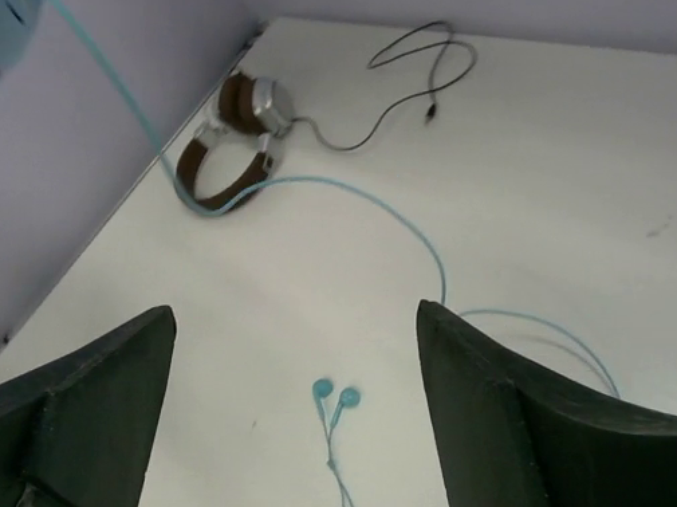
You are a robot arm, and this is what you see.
The distance between the camera and point column 574, row 203 comes out to 470 millimeters.
The segment joining point column 404, row 331 and point column 191, row 30 has a length of 629 millimeters.
The distance between the lens and point column 107, row 349 is 105 millimeters.
The picture puts point column 581, row 181 at a depth of 478 millimeters.
